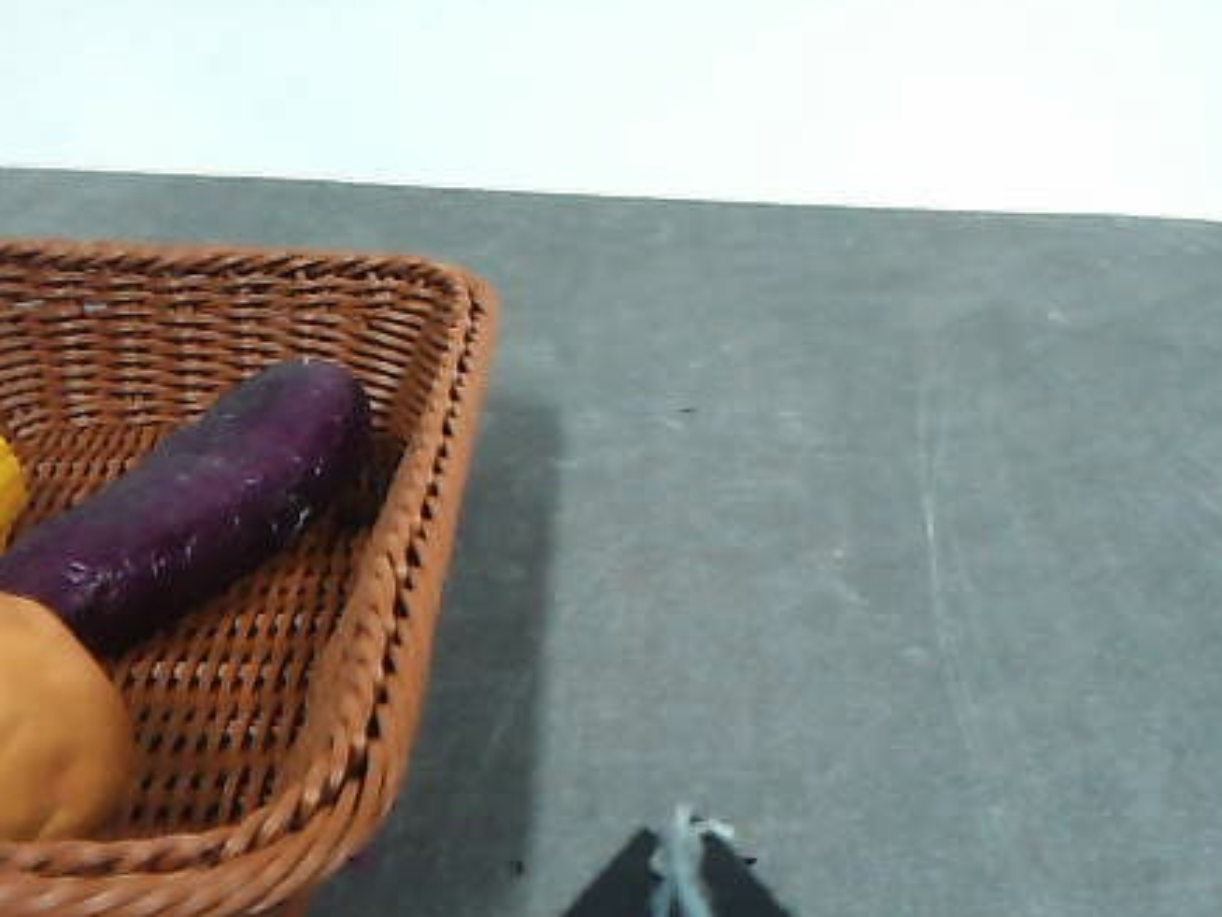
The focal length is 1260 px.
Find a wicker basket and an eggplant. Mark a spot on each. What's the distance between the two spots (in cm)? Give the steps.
Wicker basket: pixel (278, 699), depth: about 31.7 cm
Eggplant: pixel (228, 489), depth: about 32.8 cm
Offset in the image plane: about 5.6 cm
Depth offset = 32.8 - 31.7 = 1.1 cm
Distance = sqrt(offset in the image plane^2 + depth offset^2) = sqrt(5.6^2 + 1.1^2) = 5.7 cm
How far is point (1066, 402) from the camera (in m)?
0.52
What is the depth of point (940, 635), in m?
0.38
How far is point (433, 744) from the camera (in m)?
0.32
